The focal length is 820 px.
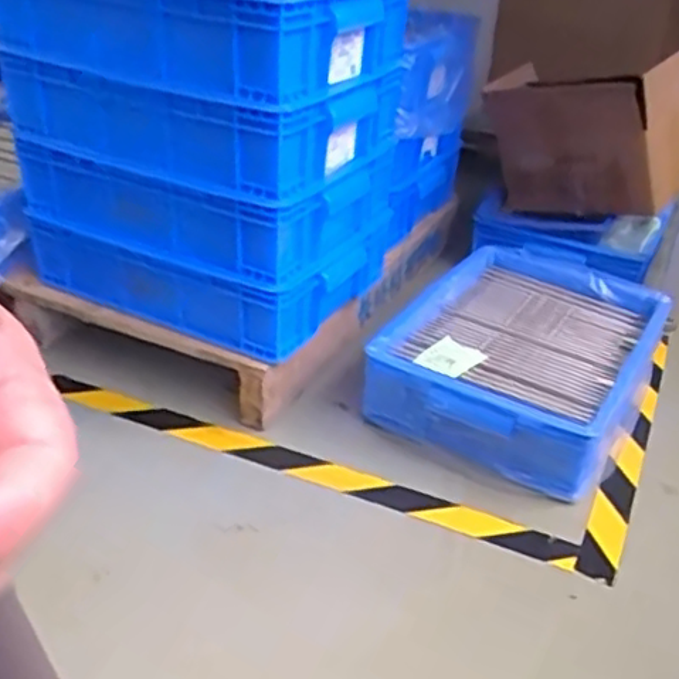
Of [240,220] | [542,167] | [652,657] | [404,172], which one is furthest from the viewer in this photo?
[542,167]

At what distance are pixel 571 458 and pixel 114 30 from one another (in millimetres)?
711

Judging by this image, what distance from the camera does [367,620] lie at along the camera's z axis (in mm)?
826

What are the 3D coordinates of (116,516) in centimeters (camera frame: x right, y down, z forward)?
(-24.3, 19.5, 90.8)

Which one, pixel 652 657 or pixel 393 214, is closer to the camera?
pixel 652 657

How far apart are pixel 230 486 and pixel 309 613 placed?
20.8cm

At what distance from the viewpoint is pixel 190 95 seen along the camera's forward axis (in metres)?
0.916

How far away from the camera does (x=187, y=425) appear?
1079 millimetres

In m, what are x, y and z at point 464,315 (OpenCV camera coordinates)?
(0.186, -0.035, 1.206)

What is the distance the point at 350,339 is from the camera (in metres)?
1.250

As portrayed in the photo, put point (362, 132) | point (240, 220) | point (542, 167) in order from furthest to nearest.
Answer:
point (542, 167) > point (362, 132) > point (240, 220)

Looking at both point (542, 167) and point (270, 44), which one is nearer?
point (270, 44)

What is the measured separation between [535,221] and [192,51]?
30.27 inches

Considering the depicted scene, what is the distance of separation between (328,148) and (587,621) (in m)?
0.602

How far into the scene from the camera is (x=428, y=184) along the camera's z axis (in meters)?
1.421

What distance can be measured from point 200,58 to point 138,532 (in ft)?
1.693

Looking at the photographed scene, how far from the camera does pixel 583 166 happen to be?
1.396 metres

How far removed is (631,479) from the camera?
3.457 ft

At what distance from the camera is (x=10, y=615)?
31.5 centimetres

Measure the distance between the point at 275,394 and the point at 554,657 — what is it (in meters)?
0.473

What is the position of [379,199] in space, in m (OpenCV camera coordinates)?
(0.058, -0.201, 1.174)

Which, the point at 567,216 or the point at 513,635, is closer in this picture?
the point at 513,635

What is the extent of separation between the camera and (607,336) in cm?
117.8
